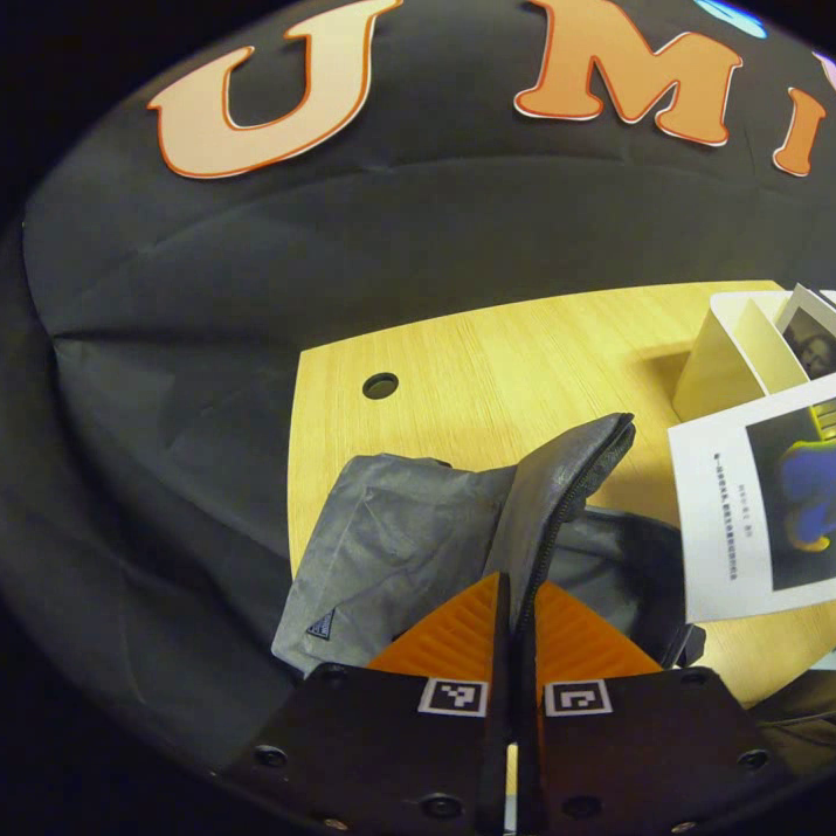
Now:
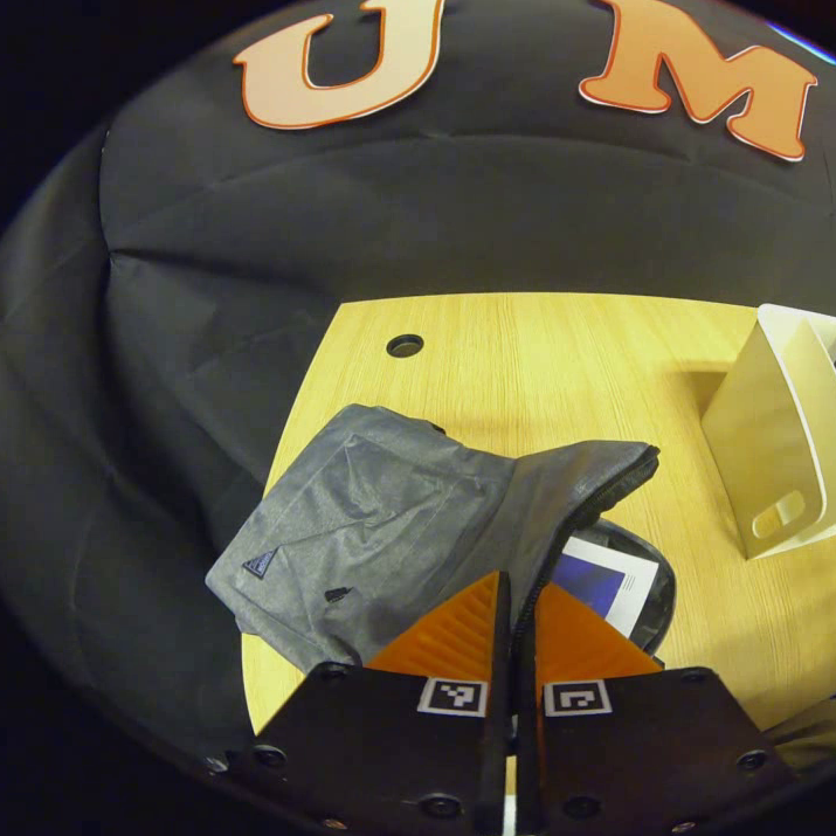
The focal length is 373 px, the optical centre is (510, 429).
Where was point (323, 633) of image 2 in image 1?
hidden
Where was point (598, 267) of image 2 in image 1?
[544, 274]
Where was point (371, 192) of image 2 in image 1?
[313, 236]
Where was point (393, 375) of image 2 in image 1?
[378, 418]
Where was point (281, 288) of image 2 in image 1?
[237, 346]
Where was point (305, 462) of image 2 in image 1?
[329, 523]
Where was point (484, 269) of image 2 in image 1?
[437, 294]
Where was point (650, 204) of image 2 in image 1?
[587, 207]
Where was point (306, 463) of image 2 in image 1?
[331, 524]
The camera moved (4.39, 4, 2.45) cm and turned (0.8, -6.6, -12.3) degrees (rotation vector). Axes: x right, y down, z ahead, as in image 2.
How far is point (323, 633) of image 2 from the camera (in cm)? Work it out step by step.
Match in image 1: hidden, so can't triangulate
Estimated depth ~ 26.1 cm
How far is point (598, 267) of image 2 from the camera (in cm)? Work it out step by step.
Match in image 1: (544, 274)
Lens distortion: too large to triangulate
Estimated depth ~ 57.2 cm
